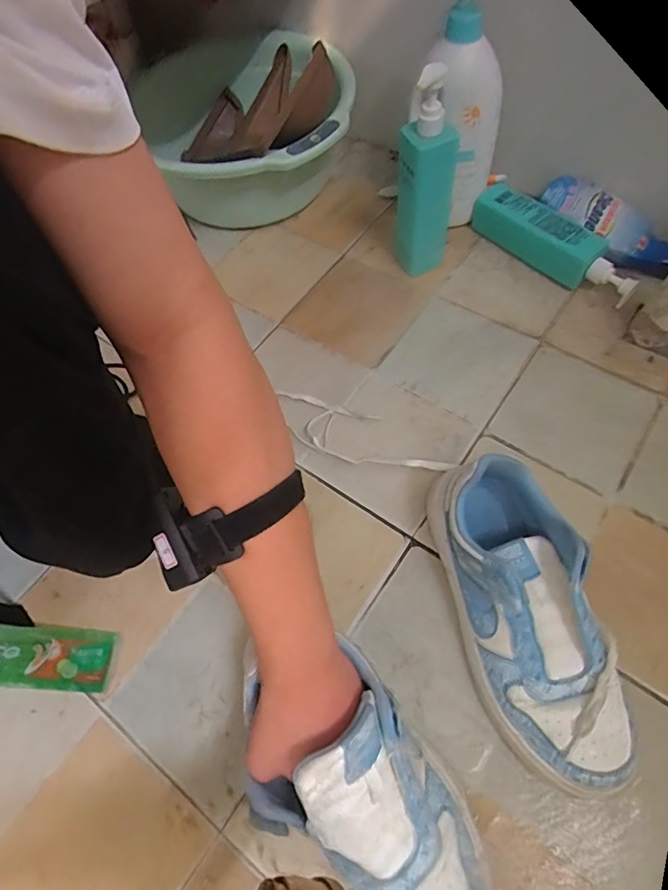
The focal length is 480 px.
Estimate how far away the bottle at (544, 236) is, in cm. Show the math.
Edge pixels: (476, 200), (633, 290)
True size across the line of sight ≈ 24.6 cm
Size in pixels = √((633 − 476)² + (290 − 200)²) = 181 px
Depth = focal length × true size ÷ size in pixels = 480 × 24.6 ÷ 181 = 65.2 cm
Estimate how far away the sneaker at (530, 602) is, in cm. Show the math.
Edge pixels: (484, 455), (582, 795)
True size across the line of sight ≈ 30.0 cm
Size in pixels = √((582 − 484)² + (795 − 455)²) = 354 px
Depth = focal length × true size ÷ size in pixels = 480 × 30.0 ÷ 354 = 40.7 cm
